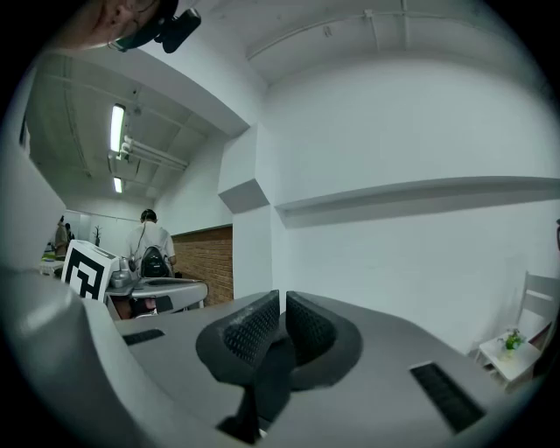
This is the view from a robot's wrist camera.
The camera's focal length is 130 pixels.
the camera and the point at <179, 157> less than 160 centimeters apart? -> no
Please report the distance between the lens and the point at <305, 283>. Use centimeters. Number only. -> 99.4
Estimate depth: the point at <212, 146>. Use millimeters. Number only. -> 2065
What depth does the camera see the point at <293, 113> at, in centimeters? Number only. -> 107.8
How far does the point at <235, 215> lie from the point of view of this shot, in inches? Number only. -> 49.1
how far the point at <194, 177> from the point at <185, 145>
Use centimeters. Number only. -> 112.1
